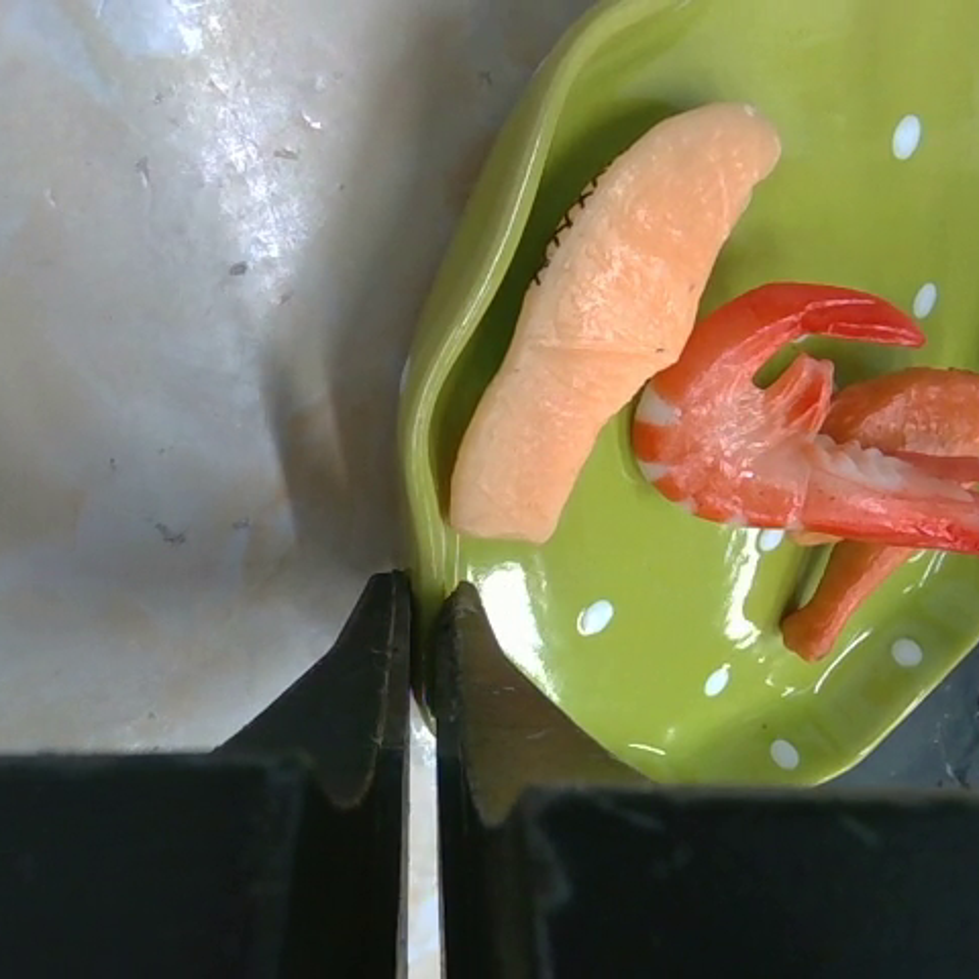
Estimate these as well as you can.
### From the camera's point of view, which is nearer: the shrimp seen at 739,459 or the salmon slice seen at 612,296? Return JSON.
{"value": "salmon slice"}

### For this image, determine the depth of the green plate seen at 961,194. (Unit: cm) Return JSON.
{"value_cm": 18.7}

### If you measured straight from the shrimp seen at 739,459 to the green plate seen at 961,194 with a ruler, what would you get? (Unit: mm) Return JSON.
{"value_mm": 91}

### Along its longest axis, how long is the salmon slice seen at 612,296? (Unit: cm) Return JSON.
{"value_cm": 7.3}

